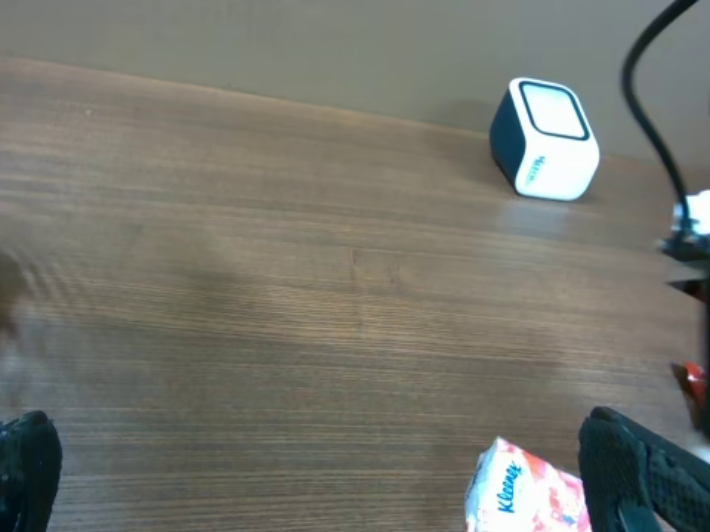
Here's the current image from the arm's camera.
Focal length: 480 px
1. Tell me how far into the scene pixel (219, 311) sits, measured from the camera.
312 mm
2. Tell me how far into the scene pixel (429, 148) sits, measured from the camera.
569 mm
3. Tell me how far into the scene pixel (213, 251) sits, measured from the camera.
354 mm
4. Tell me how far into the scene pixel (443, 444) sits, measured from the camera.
276 mm
